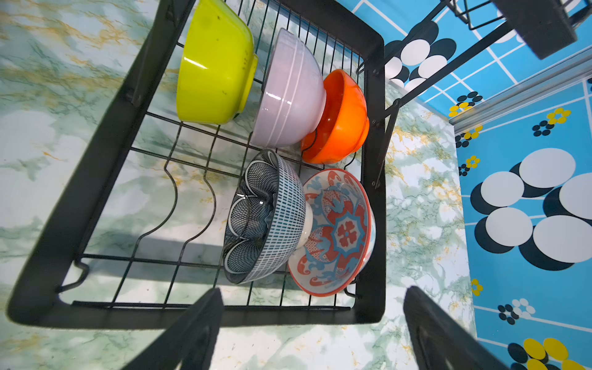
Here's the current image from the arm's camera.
The orange bowl located at (338, 137) is placed, relative to the lime-green bowl located at (219, 62), to the right in this shot.
The vertical direction in the image that takes the gripper toward the lime-green bowl located at (219, 62) is up.
In this shot, the vertical image direction of the lime-green bowl located at (219, 62) with respect to the orange bowl located at (338, 137) is up.
